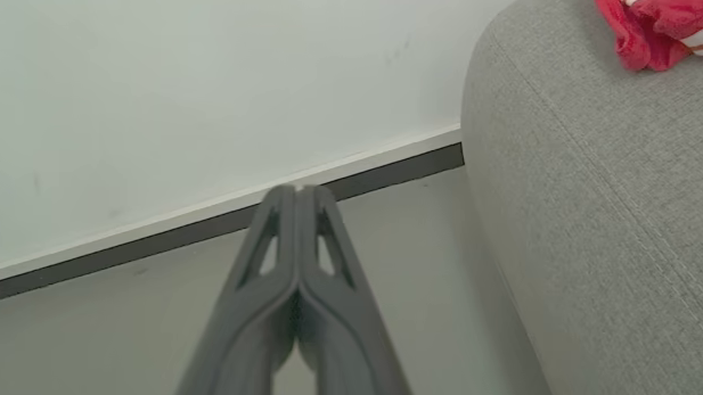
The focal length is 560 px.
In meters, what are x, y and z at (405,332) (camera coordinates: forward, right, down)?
(0.658, 0.059, 0.156)

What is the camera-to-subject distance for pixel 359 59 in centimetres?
73.1

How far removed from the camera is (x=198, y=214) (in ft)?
2.794

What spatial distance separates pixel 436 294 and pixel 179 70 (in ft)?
1.441

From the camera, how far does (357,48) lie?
0.720m

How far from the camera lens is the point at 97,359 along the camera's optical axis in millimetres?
770

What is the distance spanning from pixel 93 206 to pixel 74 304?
172 millimetres

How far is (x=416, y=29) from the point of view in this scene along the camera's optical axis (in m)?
0.710

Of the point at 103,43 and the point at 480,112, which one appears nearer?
the point at 480,112

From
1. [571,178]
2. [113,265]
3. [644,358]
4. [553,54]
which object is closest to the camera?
[644,358]

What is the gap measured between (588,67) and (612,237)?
0.393ft

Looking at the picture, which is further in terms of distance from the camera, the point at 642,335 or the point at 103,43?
the point at 103,43

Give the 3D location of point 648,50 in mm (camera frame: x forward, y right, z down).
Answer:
(306, 160, -80)

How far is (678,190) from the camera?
26.2cm

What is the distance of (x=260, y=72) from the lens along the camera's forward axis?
727 mm

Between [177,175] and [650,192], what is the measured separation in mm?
681

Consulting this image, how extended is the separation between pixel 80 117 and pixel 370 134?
41.3 cm

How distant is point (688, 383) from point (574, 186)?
117mm

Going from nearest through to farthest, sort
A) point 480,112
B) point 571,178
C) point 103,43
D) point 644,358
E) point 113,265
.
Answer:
1. point 644,358
2. point 571,178
3. point 480,112
4. point 103,43
5. point 113,265

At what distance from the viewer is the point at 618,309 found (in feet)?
0.881

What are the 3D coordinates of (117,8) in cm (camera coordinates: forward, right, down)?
(65.6, -29.3, -23.7)

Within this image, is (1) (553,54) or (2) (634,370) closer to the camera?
(2) (634,370)

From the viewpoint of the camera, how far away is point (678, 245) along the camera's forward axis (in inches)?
9.85
